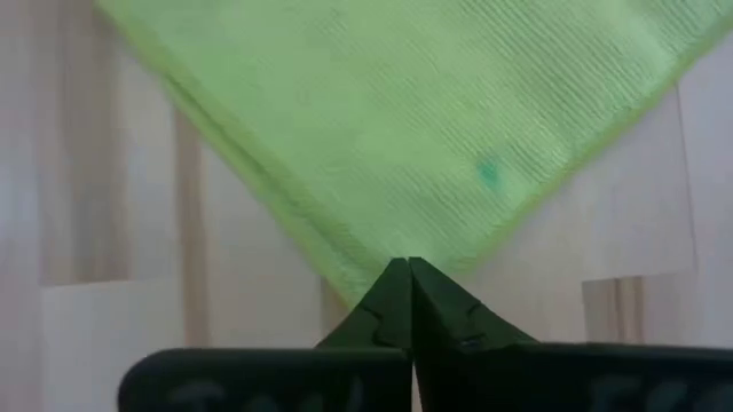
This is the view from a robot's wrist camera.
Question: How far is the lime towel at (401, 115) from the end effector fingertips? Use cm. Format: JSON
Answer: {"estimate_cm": 5.1}

